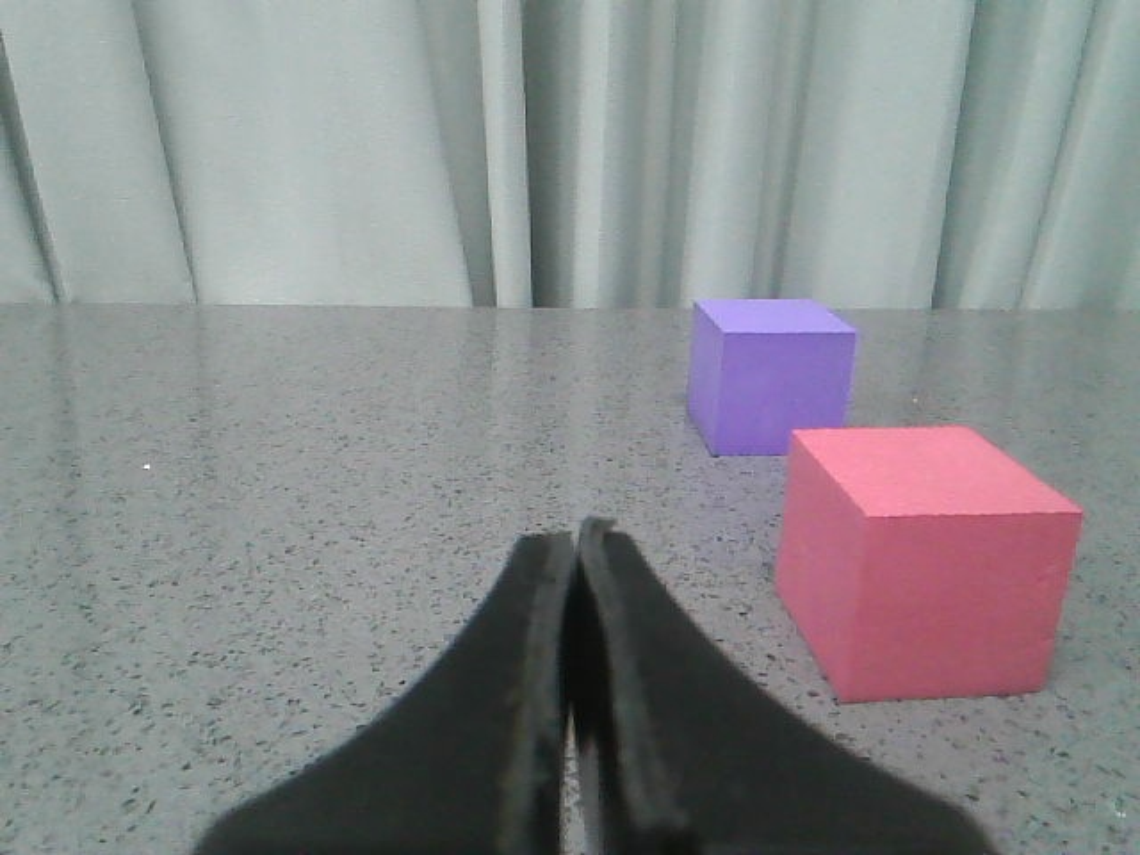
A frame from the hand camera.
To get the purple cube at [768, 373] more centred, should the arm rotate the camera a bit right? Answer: Yes.
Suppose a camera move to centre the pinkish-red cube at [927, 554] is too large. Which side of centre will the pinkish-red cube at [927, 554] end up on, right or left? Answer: Left.
